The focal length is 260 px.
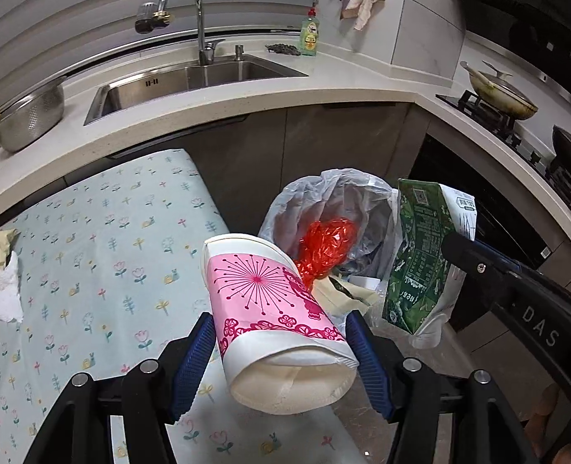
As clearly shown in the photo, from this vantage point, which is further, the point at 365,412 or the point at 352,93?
the point at 365,412

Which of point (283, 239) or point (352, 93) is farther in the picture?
point (352, 93)

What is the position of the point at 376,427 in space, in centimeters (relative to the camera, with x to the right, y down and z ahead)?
(34.9, 71.9, 70.3)

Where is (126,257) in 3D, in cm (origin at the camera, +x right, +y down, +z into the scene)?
(-19.2, 2.9, 26.7)

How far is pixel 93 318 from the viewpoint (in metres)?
0.210

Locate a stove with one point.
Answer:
(495, 118)

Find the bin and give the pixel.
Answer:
(319, 193)

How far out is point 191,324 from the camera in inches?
8.81

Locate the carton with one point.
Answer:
(419, 260)

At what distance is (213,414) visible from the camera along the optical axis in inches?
6.70

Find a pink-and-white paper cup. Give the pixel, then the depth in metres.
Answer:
(270,310), 0.095 metres

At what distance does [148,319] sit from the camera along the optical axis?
0.220 meters

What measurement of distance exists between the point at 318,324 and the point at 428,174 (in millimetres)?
922

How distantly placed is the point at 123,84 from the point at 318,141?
685 mm

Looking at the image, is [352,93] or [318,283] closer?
[318,283]

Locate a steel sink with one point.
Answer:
[195,80]

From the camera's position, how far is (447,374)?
0.835 metres

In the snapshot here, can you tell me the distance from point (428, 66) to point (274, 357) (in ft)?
4.090

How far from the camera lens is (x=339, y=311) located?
0.376 meters

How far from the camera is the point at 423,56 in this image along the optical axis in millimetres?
766

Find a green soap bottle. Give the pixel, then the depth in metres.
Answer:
[309,35], 0.803 metres

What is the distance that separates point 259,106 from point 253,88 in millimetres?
54

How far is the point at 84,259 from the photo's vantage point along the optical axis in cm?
25.8
